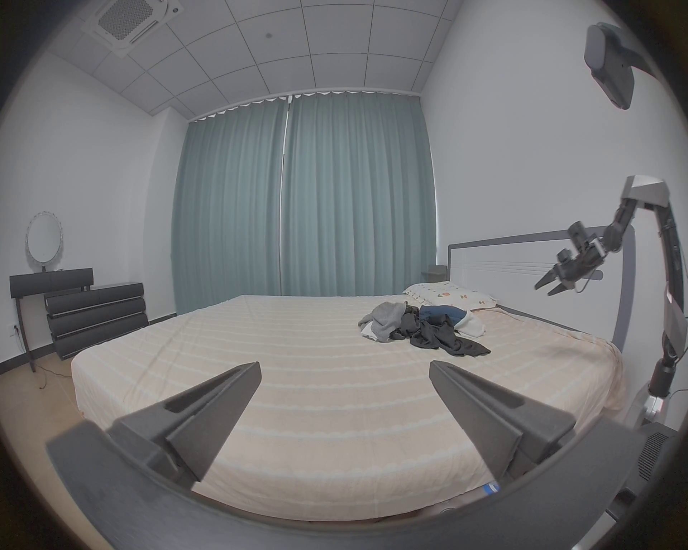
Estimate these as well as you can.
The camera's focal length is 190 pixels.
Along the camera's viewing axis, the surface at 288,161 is 1.84m out.
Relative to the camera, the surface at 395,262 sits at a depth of 1.93m.
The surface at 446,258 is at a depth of 1.71m.
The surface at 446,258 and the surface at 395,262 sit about 0.53m from each other.
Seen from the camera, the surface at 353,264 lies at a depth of 1.92m.
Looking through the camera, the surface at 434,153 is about 1.74m away.
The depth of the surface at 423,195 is 1.87m.
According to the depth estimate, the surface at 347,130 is 1.81m from the camera.
